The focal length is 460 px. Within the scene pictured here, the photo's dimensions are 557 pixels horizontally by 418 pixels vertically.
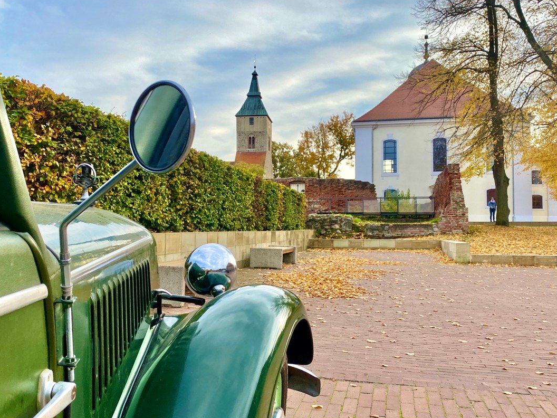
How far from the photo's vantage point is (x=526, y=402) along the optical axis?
11.6ft

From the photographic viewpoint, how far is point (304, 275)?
10565 mm

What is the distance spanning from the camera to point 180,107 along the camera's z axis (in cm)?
121

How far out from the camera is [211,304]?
195 cm

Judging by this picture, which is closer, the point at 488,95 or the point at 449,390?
the point at 449,390

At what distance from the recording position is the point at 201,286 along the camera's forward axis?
2.67m

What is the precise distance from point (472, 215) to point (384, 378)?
33.5m

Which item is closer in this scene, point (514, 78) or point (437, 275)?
point (437, 275)

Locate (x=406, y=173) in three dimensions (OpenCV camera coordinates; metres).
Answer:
(10.05, -2.79, 35.65)

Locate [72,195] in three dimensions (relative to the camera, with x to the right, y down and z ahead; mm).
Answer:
(-2558, -169, 5736)

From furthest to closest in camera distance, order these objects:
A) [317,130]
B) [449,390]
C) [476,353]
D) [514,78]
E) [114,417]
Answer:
[317,130], [514,78], [476,353], [449,390], [114,417]

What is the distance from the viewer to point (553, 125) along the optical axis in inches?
771

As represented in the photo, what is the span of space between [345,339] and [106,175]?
12.8ft

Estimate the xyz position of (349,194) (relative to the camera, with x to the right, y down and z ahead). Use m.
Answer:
(4.81, -0.99, 30.95)

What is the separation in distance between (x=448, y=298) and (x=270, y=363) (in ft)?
22.8

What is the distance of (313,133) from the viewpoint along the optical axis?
4942cm

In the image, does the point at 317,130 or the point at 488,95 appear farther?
the point at 317,130

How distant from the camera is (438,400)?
360 cm

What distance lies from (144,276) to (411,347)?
3.68 metres

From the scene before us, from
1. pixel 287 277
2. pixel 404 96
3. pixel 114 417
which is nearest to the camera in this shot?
pixel 114 417

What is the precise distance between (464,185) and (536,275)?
2543 cm

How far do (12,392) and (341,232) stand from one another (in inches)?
834

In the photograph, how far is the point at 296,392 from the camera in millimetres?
3856
